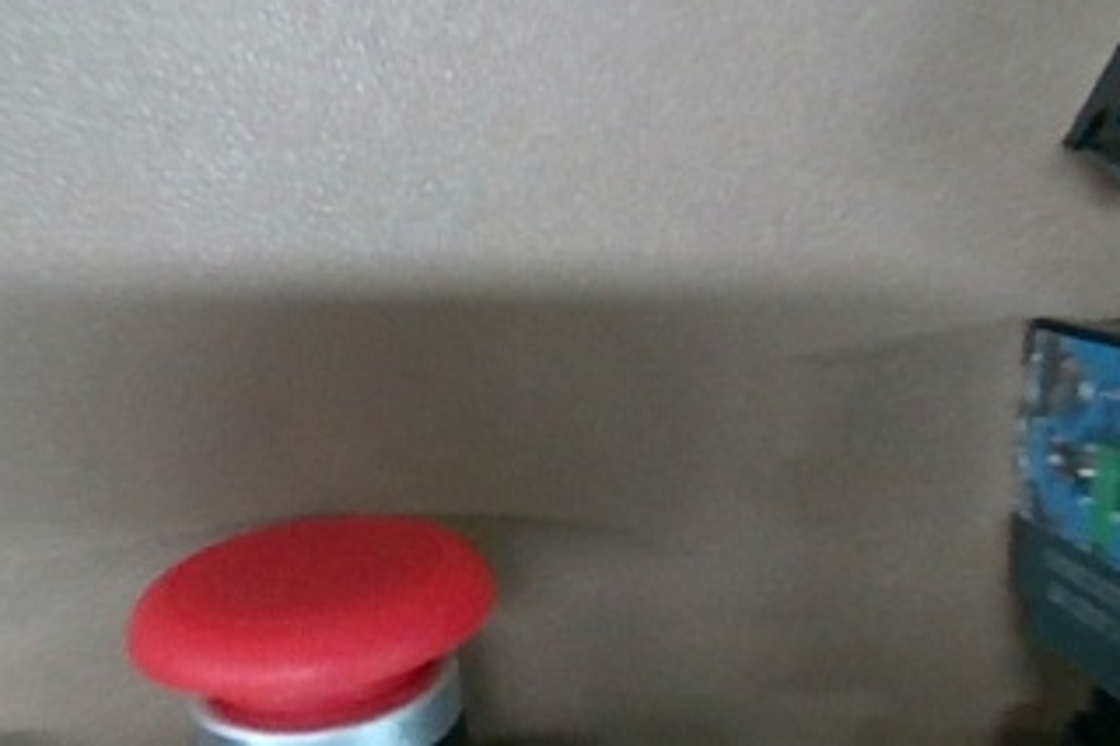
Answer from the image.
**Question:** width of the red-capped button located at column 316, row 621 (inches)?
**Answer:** Approximately 1.5in

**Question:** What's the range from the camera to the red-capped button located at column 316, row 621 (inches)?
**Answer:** Approximately 5.3in

